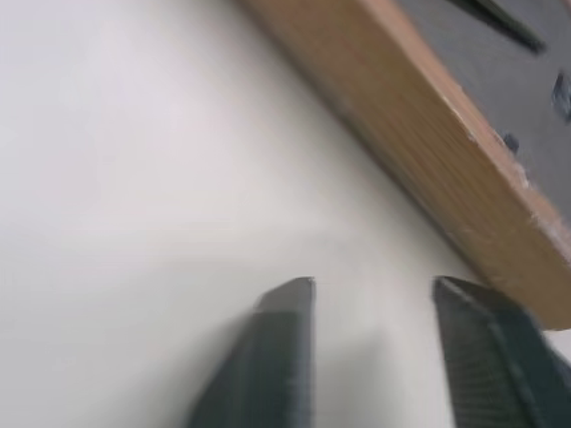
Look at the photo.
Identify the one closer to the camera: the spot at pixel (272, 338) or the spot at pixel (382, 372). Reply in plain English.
Going with the spot at pixel (272, 338).
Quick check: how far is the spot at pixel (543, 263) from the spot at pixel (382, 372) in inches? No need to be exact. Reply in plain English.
Around 2 in.
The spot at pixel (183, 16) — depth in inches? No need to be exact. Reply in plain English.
Its depth is about 4 in.
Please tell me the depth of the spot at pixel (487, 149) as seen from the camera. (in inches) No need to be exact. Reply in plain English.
Approximately 4 in.
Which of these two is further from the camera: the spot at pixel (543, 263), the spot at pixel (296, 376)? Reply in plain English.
Looks like the spot at pixel (543, 263).
